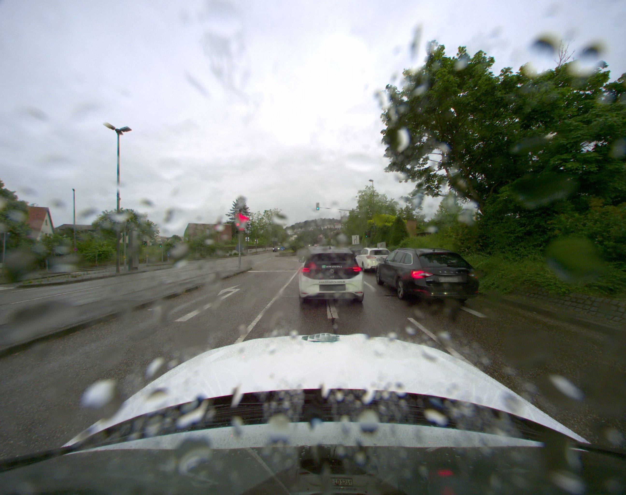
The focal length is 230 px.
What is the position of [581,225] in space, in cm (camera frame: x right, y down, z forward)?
(755, -57, 669)

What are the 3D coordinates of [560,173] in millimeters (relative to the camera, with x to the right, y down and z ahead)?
(7281, -2141, 7014)

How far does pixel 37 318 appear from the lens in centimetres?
477

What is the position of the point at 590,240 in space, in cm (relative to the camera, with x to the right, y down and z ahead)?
(741, -16, 635)

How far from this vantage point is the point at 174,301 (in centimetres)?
681

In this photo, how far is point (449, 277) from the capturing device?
563 centimetres

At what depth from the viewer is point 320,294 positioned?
19.3 ft

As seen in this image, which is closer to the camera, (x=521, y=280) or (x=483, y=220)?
(x=521, y=280)

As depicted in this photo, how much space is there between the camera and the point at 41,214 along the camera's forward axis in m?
42.3

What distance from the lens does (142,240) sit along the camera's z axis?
25.8 metres

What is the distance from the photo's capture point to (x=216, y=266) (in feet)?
65.2

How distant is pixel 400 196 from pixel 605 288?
424 inches

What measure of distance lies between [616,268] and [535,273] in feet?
4.84

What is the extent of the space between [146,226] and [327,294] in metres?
80.3

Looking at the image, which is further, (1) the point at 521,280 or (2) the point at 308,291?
(1) the point at 521,280

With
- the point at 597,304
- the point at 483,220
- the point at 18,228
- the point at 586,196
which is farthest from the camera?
the point at 18,228

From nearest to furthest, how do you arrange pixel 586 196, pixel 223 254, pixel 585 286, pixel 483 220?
pixel 585 286 < pixel 586 196 < pixel 483 220 < pixel 223 254

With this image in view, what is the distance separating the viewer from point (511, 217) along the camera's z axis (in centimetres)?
891

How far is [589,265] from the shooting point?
6183 mm

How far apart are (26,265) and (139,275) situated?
29.8 metres

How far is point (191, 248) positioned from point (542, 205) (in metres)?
44.9

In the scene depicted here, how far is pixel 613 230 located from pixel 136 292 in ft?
44.7

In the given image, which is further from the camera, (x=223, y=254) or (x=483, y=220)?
(x=223, y=254)
